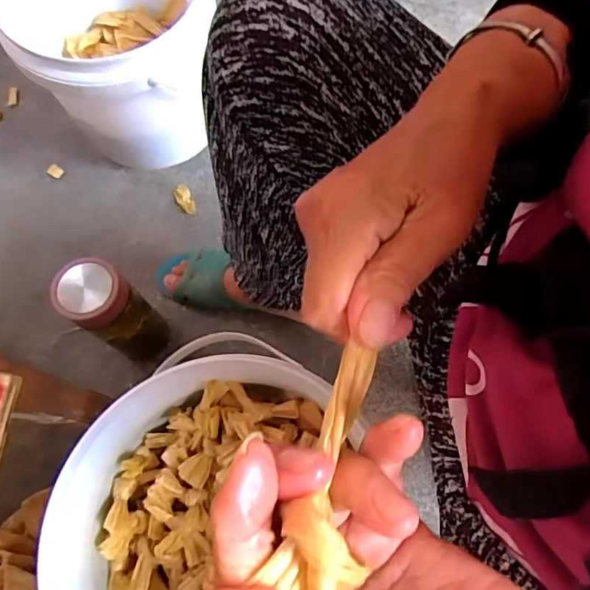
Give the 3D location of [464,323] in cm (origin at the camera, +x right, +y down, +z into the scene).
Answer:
(9.8, 1.7, 28.0)

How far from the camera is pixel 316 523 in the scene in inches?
5.49

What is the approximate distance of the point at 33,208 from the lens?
75.7 cm

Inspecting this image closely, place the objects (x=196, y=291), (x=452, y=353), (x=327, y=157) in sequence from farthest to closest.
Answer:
(x=196, y=291), (x=327, y=157), (x=452, y=353)

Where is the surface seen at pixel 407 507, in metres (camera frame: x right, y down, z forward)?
(0.034, 0.064, 0.148)

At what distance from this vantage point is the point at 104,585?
1.431ft

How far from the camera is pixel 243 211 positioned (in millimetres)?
483

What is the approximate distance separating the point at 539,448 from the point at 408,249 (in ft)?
0.378

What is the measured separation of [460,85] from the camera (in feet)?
0.669

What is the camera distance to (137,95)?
1.996 feet

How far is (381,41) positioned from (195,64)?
0.379 m

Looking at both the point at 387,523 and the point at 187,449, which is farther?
the point at 187,449

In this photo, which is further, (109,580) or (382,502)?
(109,580)

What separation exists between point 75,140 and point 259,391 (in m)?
0.530

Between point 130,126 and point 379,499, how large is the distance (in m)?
0.641

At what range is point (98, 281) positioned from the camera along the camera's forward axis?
54.1cm

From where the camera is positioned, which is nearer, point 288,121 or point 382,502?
point 382,502

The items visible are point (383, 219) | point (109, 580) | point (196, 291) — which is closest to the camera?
point (383, 219)

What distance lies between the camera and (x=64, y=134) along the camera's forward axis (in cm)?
79.5

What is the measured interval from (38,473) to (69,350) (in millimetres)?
156

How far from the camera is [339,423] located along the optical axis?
0.164 m

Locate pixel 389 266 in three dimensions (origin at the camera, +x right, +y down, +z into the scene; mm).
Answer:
(35, -10, 180)

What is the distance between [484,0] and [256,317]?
72.3 centimetres
